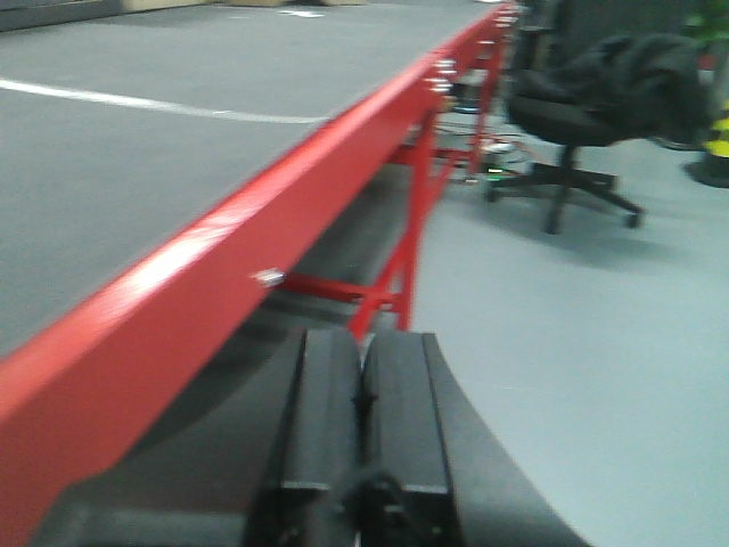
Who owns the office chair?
I can't tell from the photo who owns the chair.
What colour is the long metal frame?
The long metal frame is red.
Which of these two is further from the camera: the point at (457,283), the table located at (228,239)?
the point at (457,283)
For the log: distance between the point at (717,437) and the point at (426,354)?
64.1 inches
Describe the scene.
A black gripper points along the side of a long structure with a dark, flat top and a metal frame. Beyond it, a wheeled office chair with dark fabric draped on it stands on a smooth floor, with some cables nearby.
distance from the table located at (228,239) to the point at (457,283)?
65.3 inches
